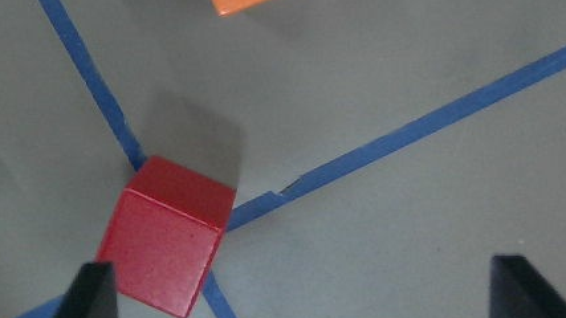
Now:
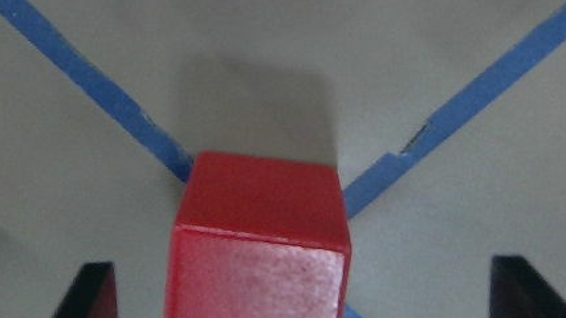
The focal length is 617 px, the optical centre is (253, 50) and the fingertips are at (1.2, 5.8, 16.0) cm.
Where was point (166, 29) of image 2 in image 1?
[155, 72]
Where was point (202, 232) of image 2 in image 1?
[140, 196]
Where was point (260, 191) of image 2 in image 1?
[182, 186]
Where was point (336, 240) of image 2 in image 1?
[216, 224]
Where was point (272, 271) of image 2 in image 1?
[173, 231]
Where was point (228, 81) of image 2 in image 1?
[183, 115]
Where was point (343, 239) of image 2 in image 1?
[220, 224]
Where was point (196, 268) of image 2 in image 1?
[129, 217]
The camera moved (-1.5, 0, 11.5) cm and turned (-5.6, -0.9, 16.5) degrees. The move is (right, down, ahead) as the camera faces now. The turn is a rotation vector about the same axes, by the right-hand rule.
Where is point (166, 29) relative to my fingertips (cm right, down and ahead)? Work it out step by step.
Match in image 1: (155, 72)
Lens distortion: small
Without the rotation = (155, 72) rotated by (5.6, 0.9, -16.5) degrees = (166, 38)
Shift in y = 38 − 29 = 9 px, too small to triangulate
Estimated depth ≈ 20.1 cm
Right of the camera = (x − centre x) × depth / focal length = (166 − 253) × 20.1 / 617 = -2.8 cm
Down from the camera = (y − centre y) × depth / focal length = (29 − 50) × 20.1 / 617 = -0.7 cm
Offset = (right, down, depth) − fingertips = (-2.8, -0.7, 20.1) − (1.2, 5.8, 16.0) = (-4.0, -6.5, 4.1) cm
Would the fingertips close on that exact spot? no
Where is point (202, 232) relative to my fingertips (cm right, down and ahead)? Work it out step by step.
Match in image 1: (140, 196)
Lens distortion: small
Without the rotation = (140, 196) rotated by (5.6, 0.9, -16.5) degrees = (189, 158)
Shift in y = 158 − 232 = -74 px
Pixels from centre = 158 − 50 = 108 px
Depth = (focal length × move down − pixels from centre × move ahead) / shift = (617 × 0 − 108 × 11.5) / (-74) = (0 − 1242) / (-74) = -1242 / (-74) = 16.8 cm
Right of the camera = (x − centre x) × depth / focal length = (202 − 253) × 16.8 / 617 = -1.4 cm
Down from the camera = (y − centre y) × depth / focal length = (232 − 50) × 16.8 / 617 = 5.0 cm
Offset = (right, down, depth) − fingertips = (-1.4, 5.0, 16.8) − (1.2, 5.8, 16.0) = (-2.6, -0.8, 0.8) cm
Would the fingertips close on that exact spot? maybe
